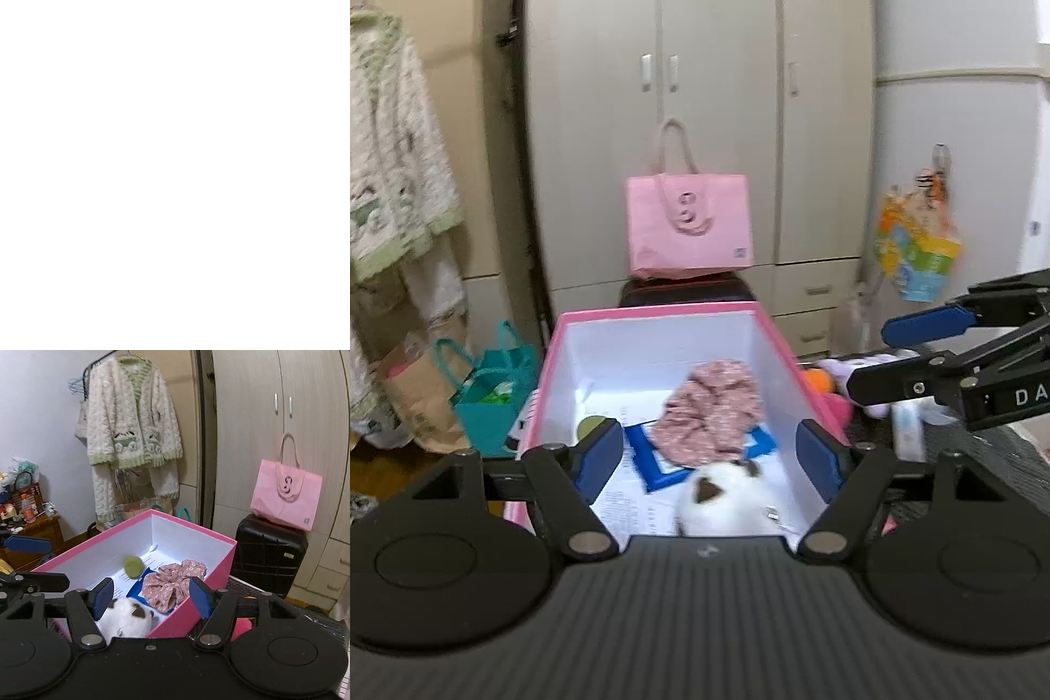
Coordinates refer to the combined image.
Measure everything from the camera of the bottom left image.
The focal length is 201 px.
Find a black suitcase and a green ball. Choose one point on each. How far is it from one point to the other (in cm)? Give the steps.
Black suitcase: at (269, 554), depth ≈ 78.5 cm
Green ball: at (133, 565), depth ≈ 39.9 cm
Offset in the image plane ≈ 56.6 cm
Depth offset = 78.5 − 39.9 = 38.6 cm
Total distance = √(offset in the image plane² + depth offset²) = √(56.6² + 38.6²) = 68.5 cm
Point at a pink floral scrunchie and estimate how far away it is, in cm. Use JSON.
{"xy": [172, 579], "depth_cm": 33.9}
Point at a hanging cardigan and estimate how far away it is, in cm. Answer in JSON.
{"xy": [132, 427], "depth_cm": 89.8}
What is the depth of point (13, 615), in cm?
6.6
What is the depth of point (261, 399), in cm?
66.8
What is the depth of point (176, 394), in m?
1.002
